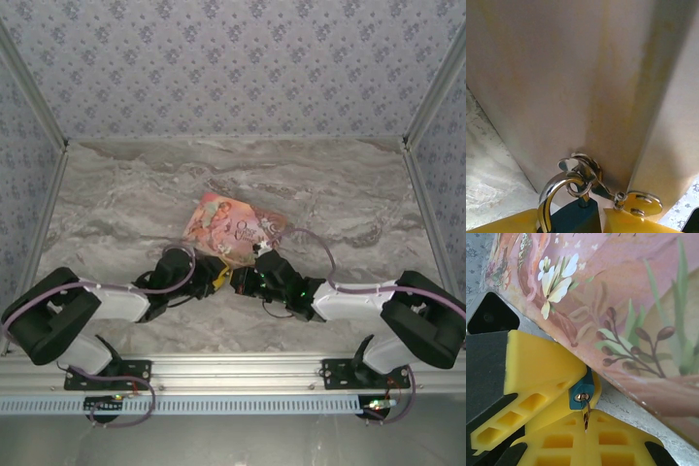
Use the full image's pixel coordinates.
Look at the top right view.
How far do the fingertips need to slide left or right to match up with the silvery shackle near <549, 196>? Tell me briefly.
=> Probably 0.3 in left.
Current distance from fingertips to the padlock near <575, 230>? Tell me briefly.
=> About 0.5 in.
